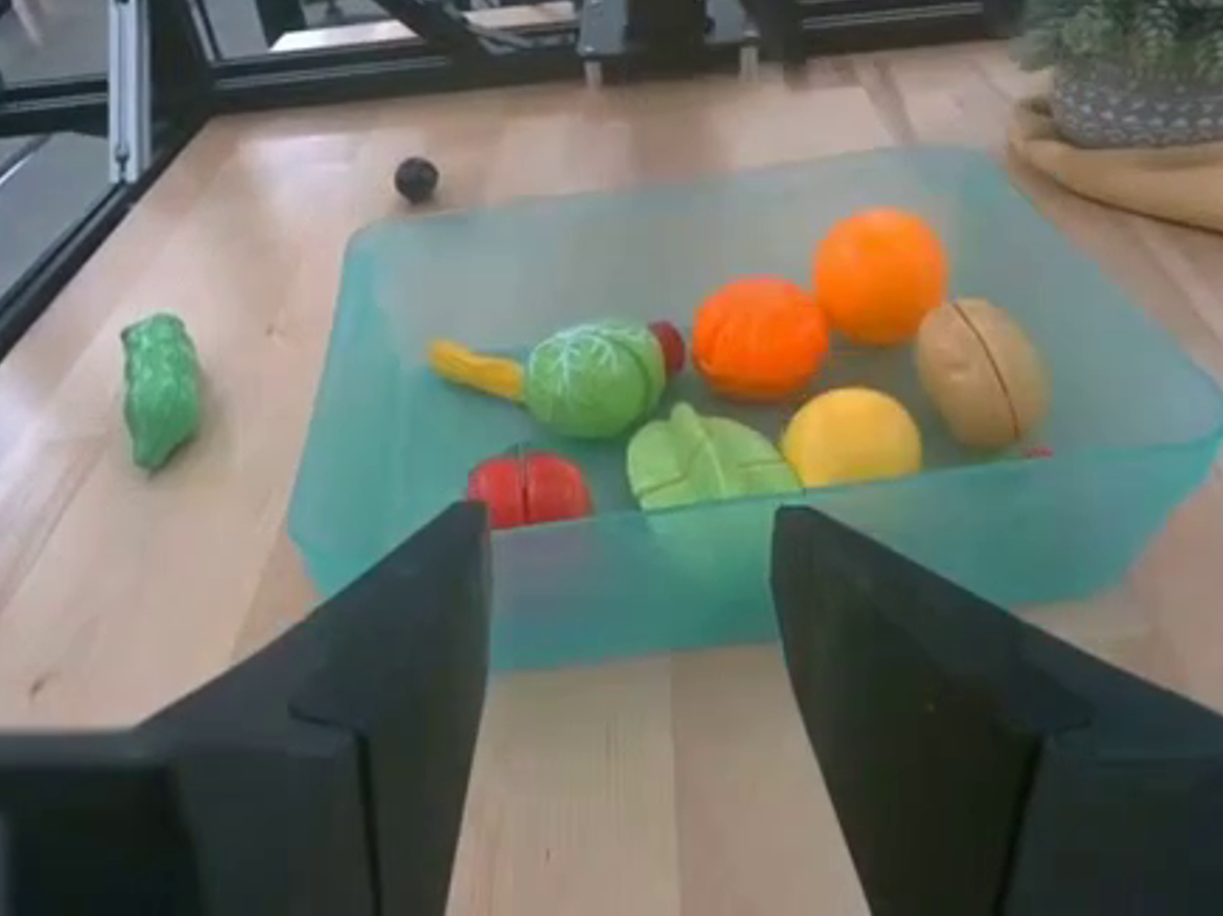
Query: If the image were mirrored left to right before planning, on which side, right or left, would the yellow lemon appear?
Result: left
Query: If the gripper traveled in a straight line from the camera to each object, which trip would be longer, the orange round fruit at pixel (x=883, y=271) or the shallow translucent teal-green plastic tupperware?
Result: the orange round fruit
Query: Would a block dropped immediately to the image-right of the red tomato at pixel (x=525, y=483) crowd the space between the red tomato at pixel (x=525, y=483) and the yellow lemon?
Result: yes
Query: Suppose the image is mirrored top-to-bottom; is the shallow translucent teal-green plastic tupperware then positioned lower in it than the orange round fruit at pixel (x=883, y=271)?
Result: no
Query: If the pale green cabbage tows the orange round fruit at pixel (x=883, y=271) behind it, which way is the pair heading in the image, right or left?
Result: left
